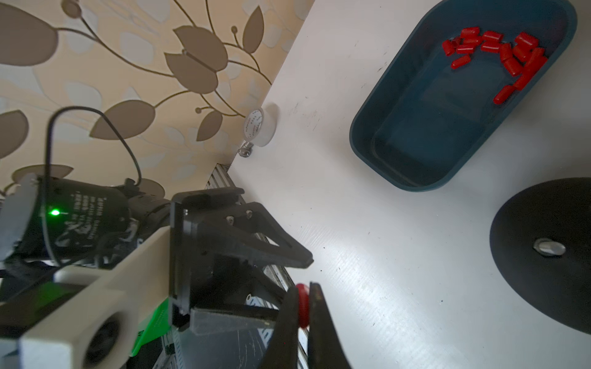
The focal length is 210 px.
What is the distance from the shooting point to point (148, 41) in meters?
0.490

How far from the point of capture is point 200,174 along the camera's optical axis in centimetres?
73.8

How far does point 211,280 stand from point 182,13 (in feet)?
1.972

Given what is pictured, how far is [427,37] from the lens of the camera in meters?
0.320

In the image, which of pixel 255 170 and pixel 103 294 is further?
pixel 255 170

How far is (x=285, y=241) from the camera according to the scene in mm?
153

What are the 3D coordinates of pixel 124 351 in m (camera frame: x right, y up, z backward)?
(-0.089, -0.081, -0.105)

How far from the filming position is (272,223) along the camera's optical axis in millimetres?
172

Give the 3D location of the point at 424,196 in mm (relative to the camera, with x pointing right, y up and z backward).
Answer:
(188, -23, -315)

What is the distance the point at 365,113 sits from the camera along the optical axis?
0.339 meters

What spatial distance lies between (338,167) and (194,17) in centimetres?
50.0

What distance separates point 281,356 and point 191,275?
114mm

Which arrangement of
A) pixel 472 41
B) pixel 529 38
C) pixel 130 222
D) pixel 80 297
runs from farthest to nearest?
pixel 472 41 > pixel 529 38 > pixel 130 222 > pixel 80 297

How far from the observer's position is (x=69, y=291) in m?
0.100

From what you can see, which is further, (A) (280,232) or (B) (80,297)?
(A) (280,232)

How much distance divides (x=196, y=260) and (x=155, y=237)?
0.032 meters

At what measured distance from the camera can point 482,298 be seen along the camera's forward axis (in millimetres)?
253

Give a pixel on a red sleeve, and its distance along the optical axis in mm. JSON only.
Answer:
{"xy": [302, 306], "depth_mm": 85}
